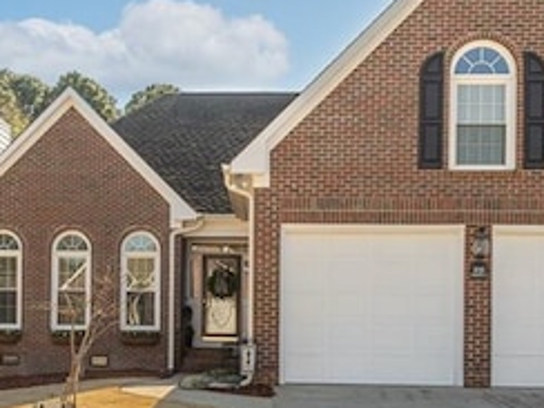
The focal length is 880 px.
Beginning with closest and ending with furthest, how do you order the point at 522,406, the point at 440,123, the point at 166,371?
the point at 522,406 → the point at 440,123 → the point at 166,371

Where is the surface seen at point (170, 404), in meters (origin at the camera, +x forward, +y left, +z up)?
(11.81, 1.39, -2.74)

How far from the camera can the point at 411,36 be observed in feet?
47.8

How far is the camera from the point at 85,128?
1839 cm

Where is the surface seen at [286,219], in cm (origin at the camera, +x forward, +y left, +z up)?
(1414, -23, -27)

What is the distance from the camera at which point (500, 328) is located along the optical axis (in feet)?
46.2

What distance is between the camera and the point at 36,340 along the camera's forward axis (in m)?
17.8

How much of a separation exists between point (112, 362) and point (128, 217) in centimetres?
298

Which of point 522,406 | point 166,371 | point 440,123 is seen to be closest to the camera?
point 522,406

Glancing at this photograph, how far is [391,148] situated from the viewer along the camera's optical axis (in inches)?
565

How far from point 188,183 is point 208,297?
2.55 m

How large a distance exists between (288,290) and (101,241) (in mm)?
5405

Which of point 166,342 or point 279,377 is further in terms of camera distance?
point 166,342

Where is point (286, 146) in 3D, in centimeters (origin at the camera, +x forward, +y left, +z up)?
(1438, -23, 91)

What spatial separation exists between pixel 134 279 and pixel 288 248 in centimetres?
489

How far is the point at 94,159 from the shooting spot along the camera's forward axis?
60.0 ft

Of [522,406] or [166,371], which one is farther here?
[166,371]

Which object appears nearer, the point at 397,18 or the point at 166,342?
the point at 397,18

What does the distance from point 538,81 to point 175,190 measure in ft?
25.4

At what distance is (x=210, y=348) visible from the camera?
61.9ft

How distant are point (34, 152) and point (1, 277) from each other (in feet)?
8.80

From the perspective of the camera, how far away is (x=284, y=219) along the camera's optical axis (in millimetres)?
14140

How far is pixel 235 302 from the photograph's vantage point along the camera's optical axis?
63.6ft
